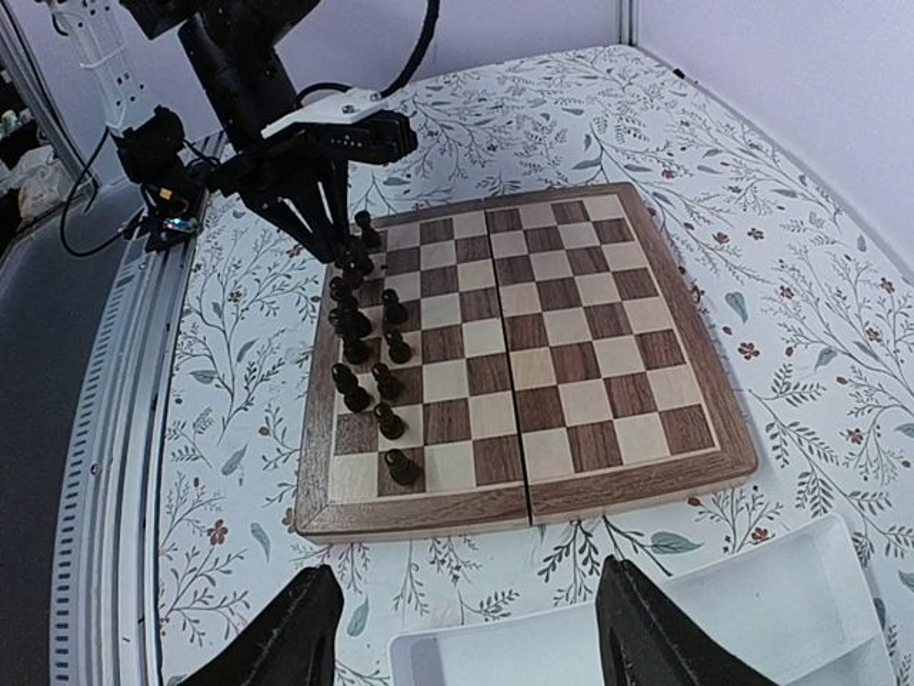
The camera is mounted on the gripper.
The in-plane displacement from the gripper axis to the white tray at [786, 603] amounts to 19.3cm to the right and 14.5cm down.
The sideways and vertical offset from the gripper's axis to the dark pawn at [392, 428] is 4.2cm to the left and 8.8cm down.
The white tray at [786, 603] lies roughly 24.9cm from the fingertips.
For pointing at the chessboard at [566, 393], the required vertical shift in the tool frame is down.
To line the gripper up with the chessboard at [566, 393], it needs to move 6.7cm to the right.
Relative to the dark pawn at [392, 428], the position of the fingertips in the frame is lower.
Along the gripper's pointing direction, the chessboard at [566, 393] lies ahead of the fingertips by 19.6cm.
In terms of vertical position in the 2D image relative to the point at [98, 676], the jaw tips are further up.
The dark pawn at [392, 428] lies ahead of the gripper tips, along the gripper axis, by 18.3cm.
